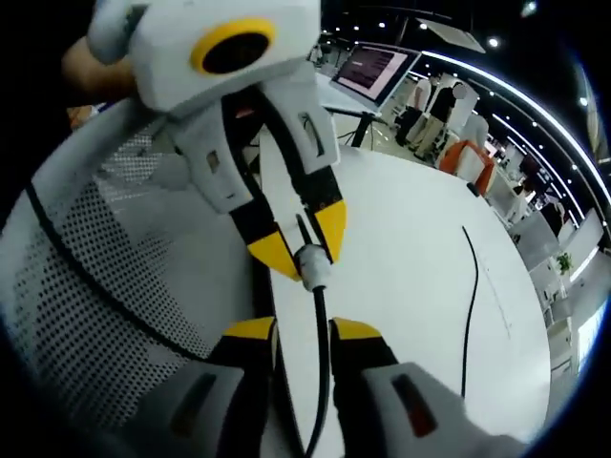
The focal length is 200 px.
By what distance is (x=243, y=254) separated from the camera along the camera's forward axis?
279mm

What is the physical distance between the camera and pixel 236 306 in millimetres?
228

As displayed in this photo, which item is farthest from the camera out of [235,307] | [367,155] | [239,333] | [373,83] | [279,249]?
[367,155]

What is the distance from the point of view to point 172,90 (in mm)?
50

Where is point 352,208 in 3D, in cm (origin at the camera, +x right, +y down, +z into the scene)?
(9.7, -4.5, 40.2)

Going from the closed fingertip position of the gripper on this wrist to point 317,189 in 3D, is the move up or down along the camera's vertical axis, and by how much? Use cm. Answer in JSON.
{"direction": "up", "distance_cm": 8.5}

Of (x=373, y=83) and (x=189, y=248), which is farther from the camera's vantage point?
(x=373, y=83)

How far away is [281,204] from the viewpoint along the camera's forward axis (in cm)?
35.9

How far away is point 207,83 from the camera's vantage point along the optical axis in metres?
0.06

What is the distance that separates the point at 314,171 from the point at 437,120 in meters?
4.06

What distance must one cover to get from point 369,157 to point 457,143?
2.09 m

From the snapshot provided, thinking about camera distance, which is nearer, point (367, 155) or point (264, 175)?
point (264, 175)

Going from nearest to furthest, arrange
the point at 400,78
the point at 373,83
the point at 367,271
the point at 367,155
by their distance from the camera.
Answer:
the point at 367,271 → the point at 400,78 → the point at 373,83 → the point at 367,155

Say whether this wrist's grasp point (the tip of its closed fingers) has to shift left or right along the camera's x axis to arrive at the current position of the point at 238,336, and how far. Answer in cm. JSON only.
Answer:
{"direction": "left", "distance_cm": 3.6}

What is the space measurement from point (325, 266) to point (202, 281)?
7.36 inches

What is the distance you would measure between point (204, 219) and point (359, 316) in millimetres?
277

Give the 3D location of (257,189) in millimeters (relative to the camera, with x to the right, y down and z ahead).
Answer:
(-27, -23, 110)

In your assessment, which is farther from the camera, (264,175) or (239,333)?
(264,175)

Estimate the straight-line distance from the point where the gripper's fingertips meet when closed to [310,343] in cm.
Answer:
12.0

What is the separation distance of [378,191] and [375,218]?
11.2 cm

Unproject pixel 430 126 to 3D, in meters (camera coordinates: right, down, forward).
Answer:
(2.339, -1.952, 2.872)

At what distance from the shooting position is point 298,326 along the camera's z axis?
229 millimetres

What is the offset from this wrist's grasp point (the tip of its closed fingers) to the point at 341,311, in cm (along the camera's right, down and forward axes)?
(4.5, 4.8, 12.9)

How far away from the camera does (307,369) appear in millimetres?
195

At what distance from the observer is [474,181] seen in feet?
5.52

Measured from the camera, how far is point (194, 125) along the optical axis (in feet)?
0.25

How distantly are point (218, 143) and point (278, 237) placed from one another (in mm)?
63
